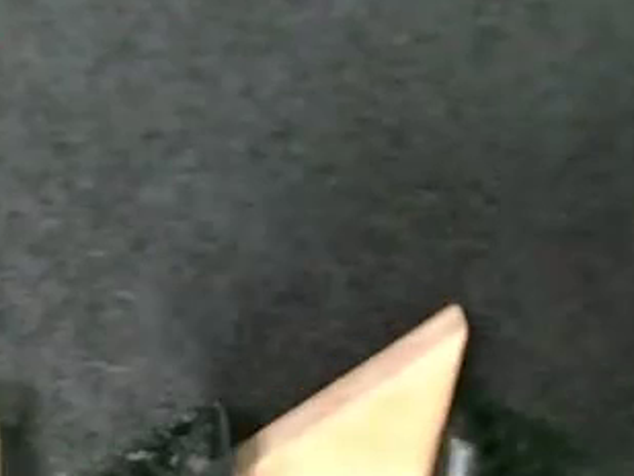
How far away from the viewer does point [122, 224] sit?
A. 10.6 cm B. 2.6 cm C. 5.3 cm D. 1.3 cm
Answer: A. 10.6 cm
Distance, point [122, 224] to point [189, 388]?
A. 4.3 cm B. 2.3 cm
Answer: B. 2.3 cm
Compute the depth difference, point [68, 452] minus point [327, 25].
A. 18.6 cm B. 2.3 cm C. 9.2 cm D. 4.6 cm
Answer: B. 2.3 cm
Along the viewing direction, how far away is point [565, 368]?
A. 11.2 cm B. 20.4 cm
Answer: A. 11.2 cm
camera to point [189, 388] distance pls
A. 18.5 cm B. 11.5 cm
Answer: B. 11.5 cm
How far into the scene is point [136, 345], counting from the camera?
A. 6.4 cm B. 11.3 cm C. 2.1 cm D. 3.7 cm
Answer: B. 11.3 cm
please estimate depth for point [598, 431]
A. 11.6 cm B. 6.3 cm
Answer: A. 11.6 cm
